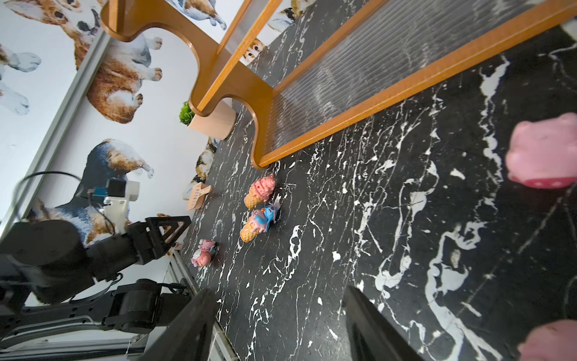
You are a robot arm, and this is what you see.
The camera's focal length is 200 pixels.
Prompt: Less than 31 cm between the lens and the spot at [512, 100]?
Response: Yep

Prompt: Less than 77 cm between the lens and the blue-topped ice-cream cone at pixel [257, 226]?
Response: Yep

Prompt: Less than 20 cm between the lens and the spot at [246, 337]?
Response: Nope

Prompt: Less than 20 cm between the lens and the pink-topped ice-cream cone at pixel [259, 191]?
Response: Nope

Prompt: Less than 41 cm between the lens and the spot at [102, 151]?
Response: Nope

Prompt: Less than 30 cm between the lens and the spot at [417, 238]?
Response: Yep

